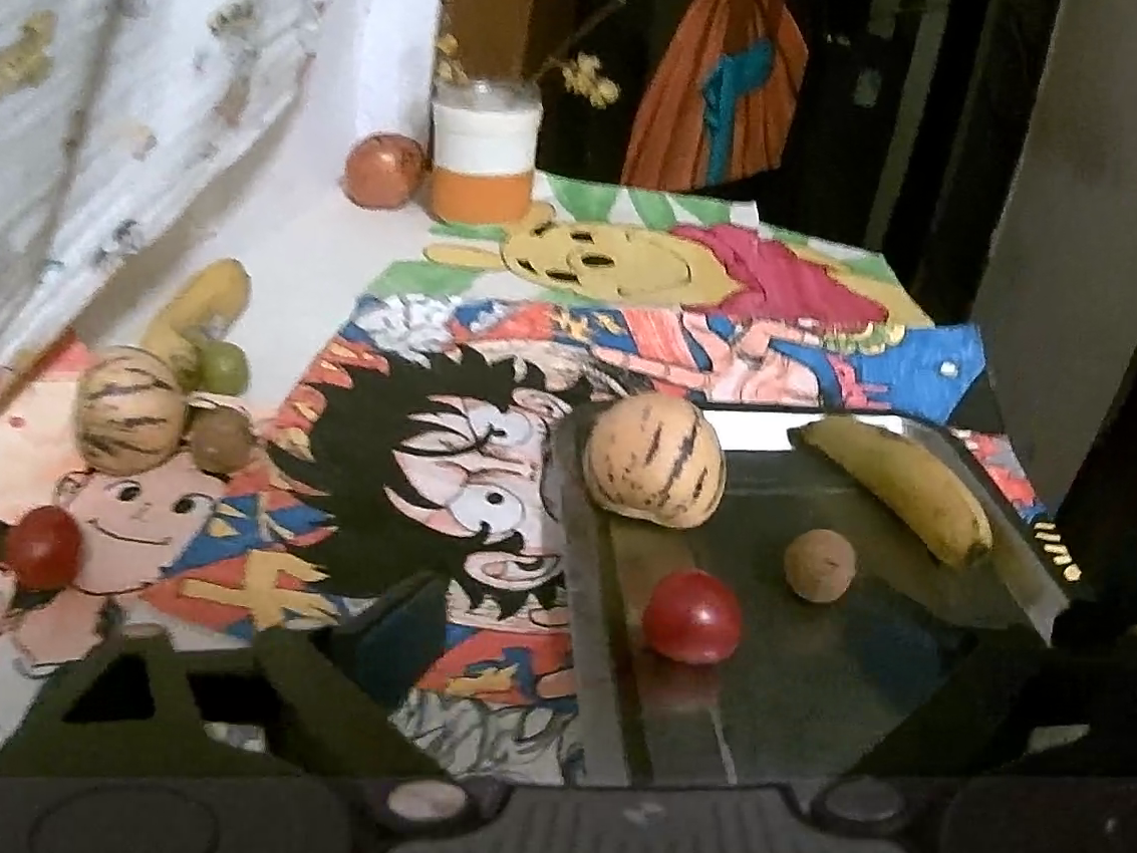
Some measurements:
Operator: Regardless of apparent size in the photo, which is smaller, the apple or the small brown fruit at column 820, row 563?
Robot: The small brown fruit.
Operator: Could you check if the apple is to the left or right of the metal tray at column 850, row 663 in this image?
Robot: Left.
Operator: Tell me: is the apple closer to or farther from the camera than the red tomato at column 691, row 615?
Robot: Farther.
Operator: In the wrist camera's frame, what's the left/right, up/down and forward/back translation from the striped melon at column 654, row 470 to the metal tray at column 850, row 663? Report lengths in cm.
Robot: 6.9 centimeters right; 6.8 centimeters down; 2.1 centimeters back.
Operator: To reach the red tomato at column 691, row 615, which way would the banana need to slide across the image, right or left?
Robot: Right.
